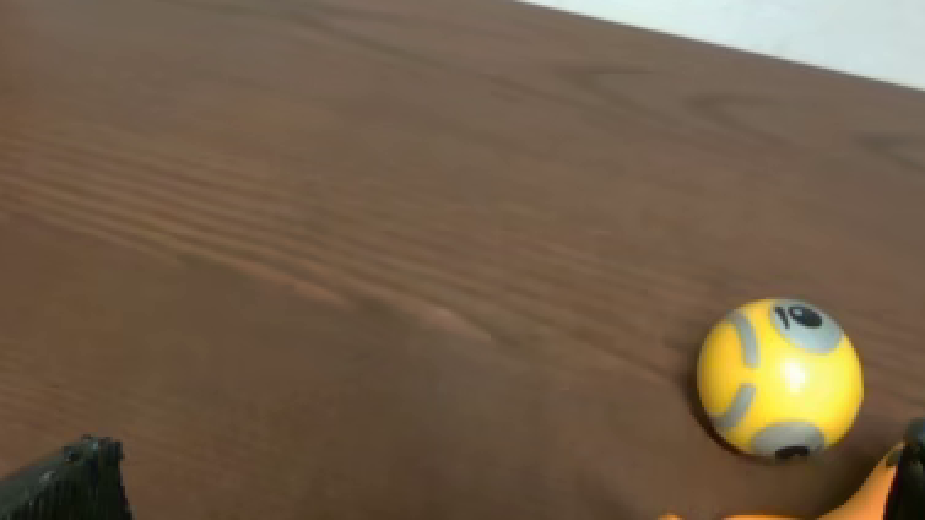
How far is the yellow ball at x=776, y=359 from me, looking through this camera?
about 0.273 m

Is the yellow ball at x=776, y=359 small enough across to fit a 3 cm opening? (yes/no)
no

